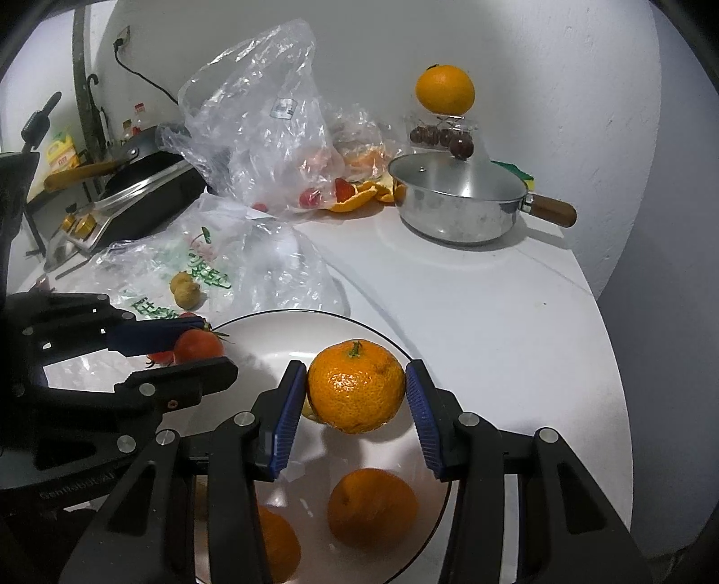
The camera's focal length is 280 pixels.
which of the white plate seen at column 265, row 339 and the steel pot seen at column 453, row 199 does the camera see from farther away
steel pot
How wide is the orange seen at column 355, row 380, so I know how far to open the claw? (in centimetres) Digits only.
4.0
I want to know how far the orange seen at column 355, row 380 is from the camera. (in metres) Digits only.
0.102
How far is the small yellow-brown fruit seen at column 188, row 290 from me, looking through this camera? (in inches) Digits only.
8.8
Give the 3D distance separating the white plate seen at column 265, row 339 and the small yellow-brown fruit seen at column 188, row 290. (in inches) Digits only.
4.4
